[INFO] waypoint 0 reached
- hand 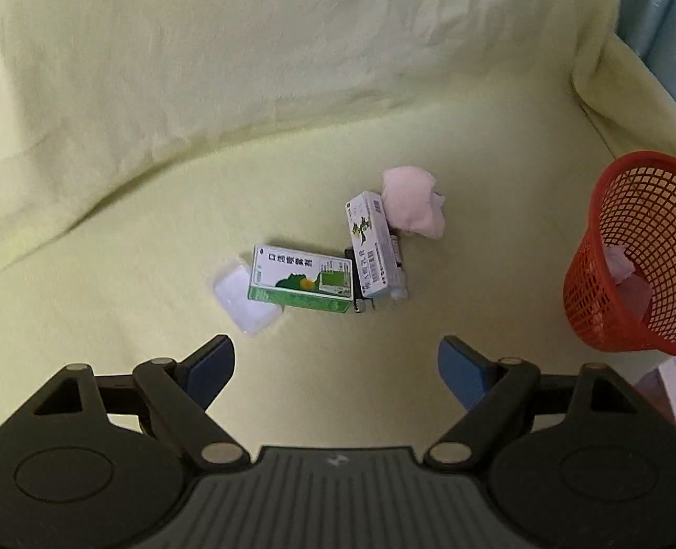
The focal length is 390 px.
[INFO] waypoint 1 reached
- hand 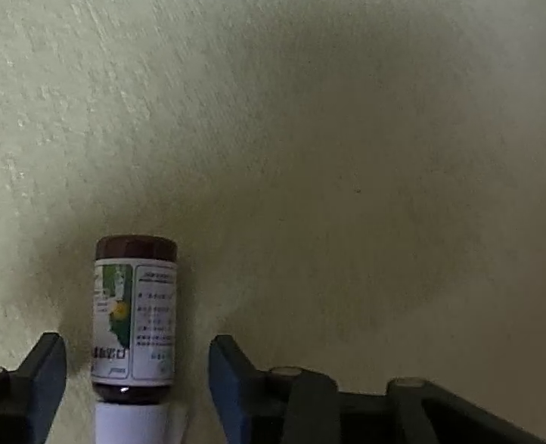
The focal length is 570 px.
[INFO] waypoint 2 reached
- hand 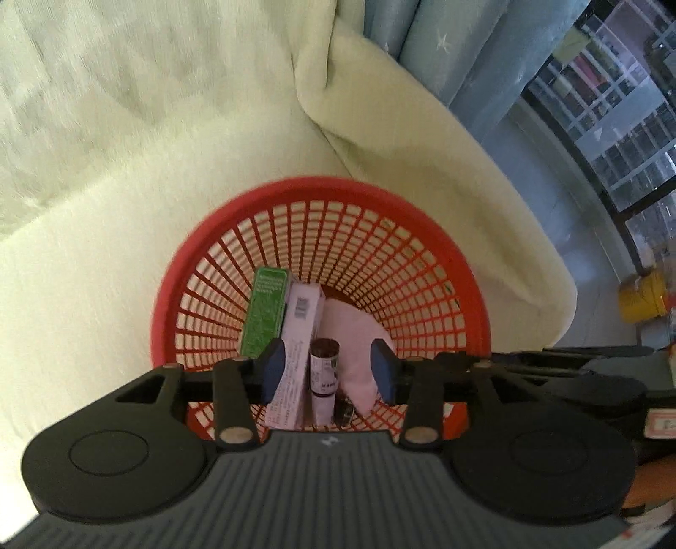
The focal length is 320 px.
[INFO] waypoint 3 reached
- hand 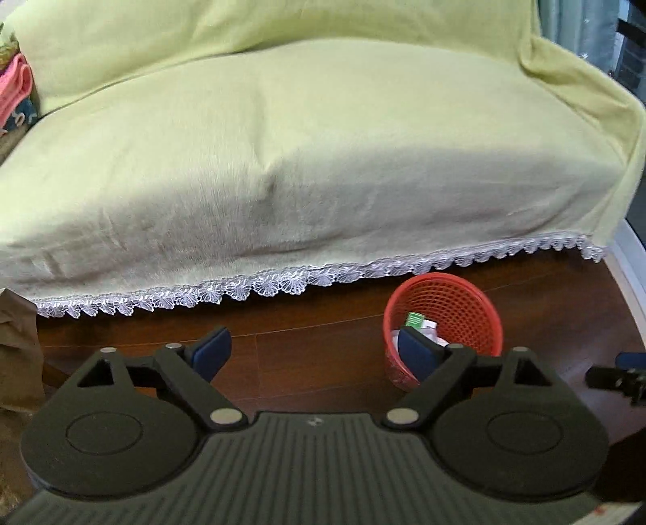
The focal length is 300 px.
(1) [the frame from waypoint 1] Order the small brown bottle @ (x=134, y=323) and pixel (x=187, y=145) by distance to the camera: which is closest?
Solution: the small brown bottle @ (x=134, y=323)
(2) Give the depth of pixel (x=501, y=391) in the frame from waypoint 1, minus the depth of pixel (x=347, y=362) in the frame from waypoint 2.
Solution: -10.0 centimetres
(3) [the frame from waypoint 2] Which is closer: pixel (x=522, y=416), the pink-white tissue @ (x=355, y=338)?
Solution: pixel (x=522, y=416)
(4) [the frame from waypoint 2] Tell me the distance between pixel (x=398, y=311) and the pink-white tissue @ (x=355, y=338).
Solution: around 5.0 centimetres
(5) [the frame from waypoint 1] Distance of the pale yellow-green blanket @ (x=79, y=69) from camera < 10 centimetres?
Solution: no
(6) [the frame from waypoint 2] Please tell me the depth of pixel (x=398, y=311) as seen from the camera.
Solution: around 28.8 centimetres
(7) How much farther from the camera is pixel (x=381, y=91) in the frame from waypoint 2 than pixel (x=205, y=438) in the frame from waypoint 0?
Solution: 30.6 centimetres
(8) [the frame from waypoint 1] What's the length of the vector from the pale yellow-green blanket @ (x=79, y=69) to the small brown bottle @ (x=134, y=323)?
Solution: around 9.3 centimetres
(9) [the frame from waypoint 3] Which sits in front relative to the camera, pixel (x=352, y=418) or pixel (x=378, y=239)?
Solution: pixel (x=352, y=418)
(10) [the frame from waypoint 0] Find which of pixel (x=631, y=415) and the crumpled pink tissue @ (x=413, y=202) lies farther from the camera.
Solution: the crumpled pink tissue @ (x=413, y=202)
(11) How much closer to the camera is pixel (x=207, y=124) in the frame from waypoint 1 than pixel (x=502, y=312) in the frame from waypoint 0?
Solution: 28.1 centimetres
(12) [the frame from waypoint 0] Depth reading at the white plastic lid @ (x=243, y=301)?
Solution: around 44.1 centimetres
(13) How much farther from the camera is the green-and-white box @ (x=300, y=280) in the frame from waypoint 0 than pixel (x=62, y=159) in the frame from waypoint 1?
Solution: 26.1 centimetres
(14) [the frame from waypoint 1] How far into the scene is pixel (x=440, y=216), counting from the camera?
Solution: around 19.9 centimetres
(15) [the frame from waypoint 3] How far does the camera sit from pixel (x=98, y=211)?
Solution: around 33.8 centimetres
